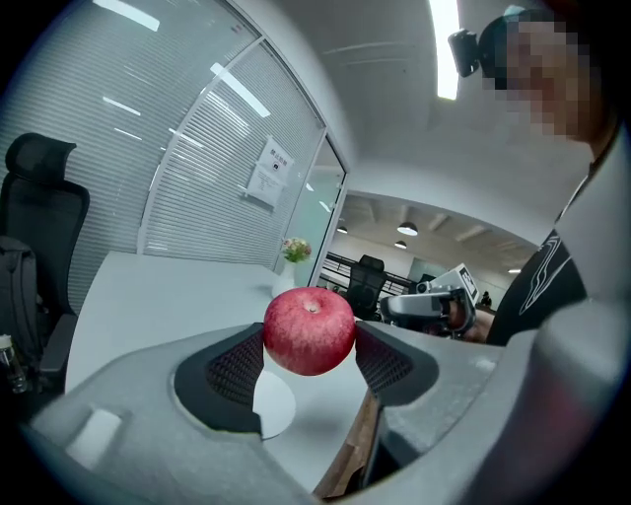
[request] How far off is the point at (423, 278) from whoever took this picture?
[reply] 160.6 centimetres
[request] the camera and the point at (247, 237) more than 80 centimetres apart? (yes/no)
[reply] Yes
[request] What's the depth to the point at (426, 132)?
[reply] 183.9 centimetres
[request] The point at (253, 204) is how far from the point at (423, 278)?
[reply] 203.0 centimetres
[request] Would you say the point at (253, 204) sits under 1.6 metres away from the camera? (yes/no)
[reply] Yes
